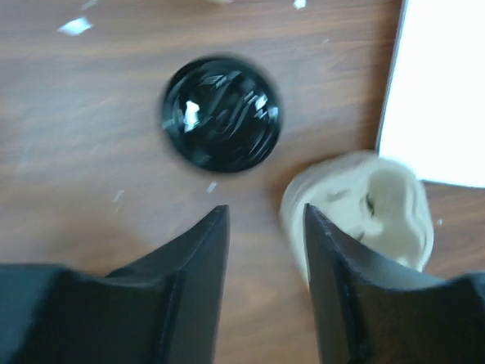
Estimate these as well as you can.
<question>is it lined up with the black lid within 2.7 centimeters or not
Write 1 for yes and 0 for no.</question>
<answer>0</answer>
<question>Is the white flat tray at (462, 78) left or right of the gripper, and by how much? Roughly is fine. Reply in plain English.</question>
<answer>With respect to the gripper tips, the lateral displacement of the white flat tray is 17 centimeters right.</answer>
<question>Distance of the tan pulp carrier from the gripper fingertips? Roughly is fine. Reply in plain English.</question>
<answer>The gap between the jaw tips and the tan pulp carrier is about 16 centimeters.</answer>
